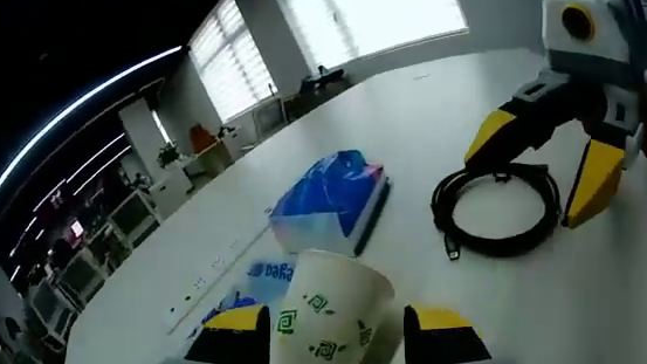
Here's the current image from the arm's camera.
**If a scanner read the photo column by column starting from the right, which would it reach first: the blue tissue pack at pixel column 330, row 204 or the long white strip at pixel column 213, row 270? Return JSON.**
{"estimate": "the blue tissue pack"}

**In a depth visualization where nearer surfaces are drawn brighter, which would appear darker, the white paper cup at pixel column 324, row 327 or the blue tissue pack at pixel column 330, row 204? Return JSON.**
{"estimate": "the blue tissue pack"}

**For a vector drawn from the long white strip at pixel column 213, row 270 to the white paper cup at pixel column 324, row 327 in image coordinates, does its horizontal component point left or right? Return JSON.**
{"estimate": "right"}

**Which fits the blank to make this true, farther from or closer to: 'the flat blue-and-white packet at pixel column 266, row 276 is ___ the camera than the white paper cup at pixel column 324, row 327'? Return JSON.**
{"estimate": "farther from"}

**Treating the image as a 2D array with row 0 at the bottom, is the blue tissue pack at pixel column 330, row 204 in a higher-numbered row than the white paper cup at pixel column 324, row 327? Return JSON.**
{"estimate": "yes"}

